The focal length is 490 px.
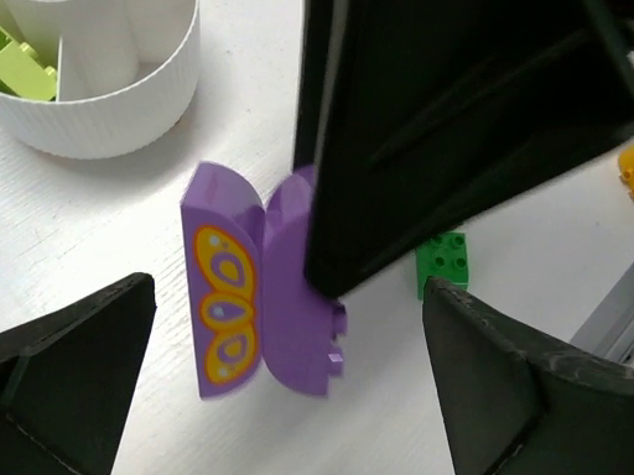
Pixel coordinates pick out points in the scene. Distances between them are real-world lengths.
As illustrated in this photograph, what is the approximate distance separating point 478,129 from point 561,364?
1.93 inches

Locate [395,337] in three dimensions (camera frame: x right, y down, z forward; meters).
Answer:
(0.055, 0.070, 0.344)

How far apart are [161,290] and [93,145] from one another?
102mm

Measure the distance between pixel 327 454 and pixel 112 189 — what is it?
229 mm

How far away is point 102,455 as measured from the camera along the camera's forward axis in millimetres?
113

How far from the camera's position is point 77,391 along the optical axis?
0.100 m

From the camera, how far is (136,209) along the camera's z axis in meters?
0.332

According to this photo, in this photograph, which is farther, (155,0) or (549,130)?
(155,0)

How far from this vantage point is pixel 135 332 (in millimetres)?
133

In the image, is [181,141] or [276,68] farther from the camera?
[276,68]

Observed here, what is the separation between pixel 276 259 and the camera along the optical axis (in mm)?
122

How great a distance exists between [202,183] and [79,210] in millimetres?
235

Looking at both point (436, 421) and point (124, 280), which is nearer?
point (124, 280)

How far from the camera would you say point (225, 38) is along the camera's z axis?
0.384 metres

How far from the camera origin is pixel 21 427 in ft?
0.264

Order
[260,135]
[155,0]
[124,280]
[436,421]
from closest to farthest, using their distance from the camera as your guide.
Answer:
[124,280] < [155,0] < [436,421] < [260,135]

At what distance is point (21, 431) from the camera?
0.264 feet

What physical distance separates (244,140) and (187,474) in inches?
9.03

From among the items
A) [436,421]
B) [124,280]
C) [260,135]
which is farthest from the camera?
[260,135]

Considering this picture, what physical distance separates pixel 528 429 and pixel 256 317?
0.072m

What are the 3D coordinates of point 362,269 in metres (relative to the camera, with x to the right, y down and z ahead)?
(0.011, 0.008, 0.118)

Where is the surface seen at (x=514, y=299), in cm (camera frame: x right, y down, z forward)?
(14.9, 4.7, 37.0)

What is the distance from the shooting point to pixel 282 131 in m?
0.371
